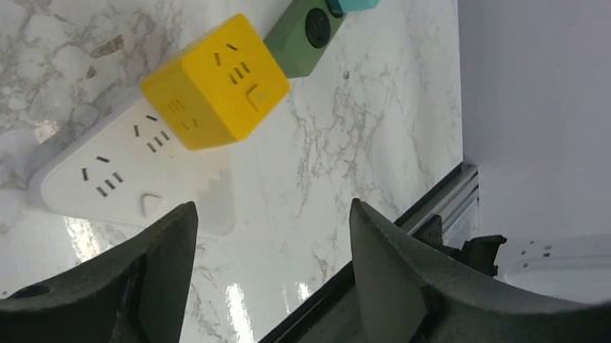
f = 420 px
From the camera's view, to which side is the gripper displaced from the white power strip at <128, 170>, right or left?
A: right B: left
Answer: A
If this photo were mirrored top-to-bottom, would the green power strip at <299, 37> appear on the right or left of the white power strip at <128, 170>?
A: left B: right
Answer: B
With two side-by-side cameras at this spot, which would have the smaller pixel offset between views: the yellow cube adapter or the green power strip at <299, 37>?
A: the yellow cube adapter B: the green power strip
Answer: B
